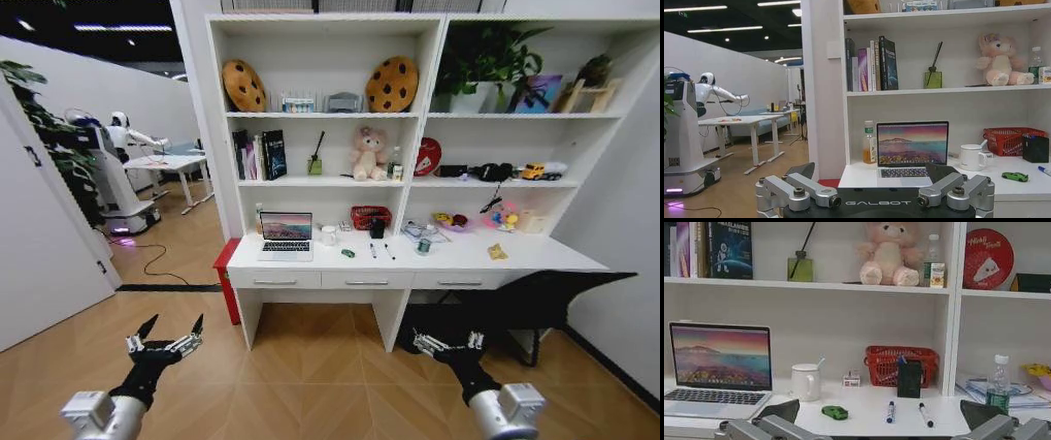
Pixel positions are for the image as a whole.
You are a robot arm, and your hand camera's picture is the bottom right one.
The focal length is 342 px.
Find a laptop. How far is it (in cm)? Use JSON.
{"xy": [721, 361], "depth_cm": 100.9}
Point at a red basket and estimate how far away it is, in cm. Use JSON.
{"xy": [881, 366], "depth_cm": 116.0}
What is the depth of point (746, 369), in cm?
101.3
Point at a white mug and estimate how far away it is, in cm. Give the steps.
Location: (805, 381)
Edge pixels: (807, 363), (807, 401)
Apparent span = 401 - 363 = 38 px
Physical span ≈ 10.9 cm
Depth = focal length · physical span / apparent span = 342 · 10.9 / 38 = 98.1 cm
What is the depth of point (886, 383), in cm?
117.6
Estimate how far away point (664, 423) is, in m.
0.788
